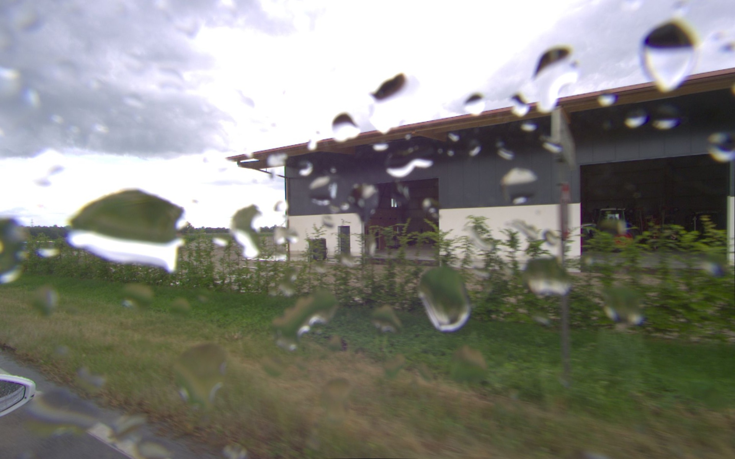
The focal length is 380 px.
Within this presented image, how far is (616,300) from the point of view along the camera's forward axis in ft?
18.9

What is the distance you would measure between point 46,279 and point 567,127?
63.7 feet

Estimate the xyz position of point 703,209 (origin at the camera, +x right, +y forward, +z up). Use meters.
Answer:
(30.39, 33.99, 2.32)

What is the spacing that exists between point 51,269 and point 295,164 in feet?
57.8

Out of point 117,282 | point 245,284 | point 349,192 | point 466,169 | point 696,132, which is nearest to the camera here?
point 245,284

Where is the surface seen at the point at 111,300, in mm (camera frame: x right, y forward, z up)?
(-7469, 10965, -1807)

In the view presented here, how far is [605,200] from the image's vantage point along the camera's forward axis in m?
38.0

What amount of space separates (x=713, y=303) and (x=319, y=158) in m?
26.7

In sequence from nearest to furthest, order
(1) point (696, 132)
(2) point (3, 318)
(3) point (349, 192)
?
(2) point (3, 318)
(1) point (696, 132)
(3) point (349, 192)

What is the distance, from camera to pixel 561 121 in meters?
3.38

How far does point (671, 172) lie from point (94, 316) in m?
44.2

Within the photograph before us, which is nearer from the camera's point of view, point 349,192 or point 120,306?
point 120,306

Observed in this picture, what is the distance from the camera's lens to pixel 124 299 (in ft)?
35.5

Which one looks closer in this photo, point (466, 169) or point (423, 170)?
point (466, 169)

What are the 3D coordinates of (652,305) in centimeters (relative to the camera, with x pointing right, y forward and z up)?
(425, 561, -99)

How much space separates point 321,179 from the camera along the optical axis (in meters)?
29.4

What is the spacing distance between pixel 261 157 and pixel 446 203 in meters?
13.0

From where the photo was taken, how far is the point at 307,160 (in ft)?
98.7

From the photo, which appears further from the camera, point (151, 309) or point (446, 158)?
point (446, 158)

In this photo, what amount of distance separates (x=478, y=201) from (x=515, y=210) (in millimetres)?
2178

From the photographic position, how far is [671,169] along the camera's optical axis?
35.1 meters

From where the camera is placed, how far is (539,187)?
837 inches

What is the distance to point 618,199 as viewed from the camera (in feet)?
123
